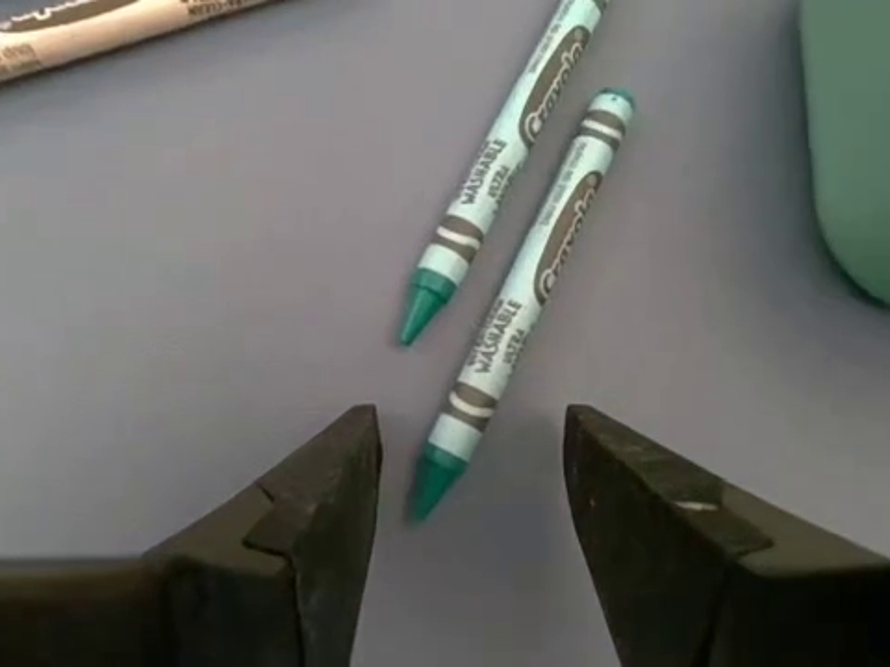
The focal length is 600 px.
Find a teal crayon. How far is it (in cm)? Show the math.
Pixel: (544, 252)
Edge pixels: (415, 520), (622, 91)
Size in pixels = sqrt((622 - 415)^2 + (520 - 91)^2) = 476 px
Actual size ≈ 9.0 cm
Depth = focal length * actual size / size in pixels = 600 * 9.0 / 476 = 11.3 cm
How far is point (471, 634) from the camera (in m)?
0.107
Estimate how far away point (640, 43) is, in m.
0.127
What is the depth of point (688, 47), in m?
0.129
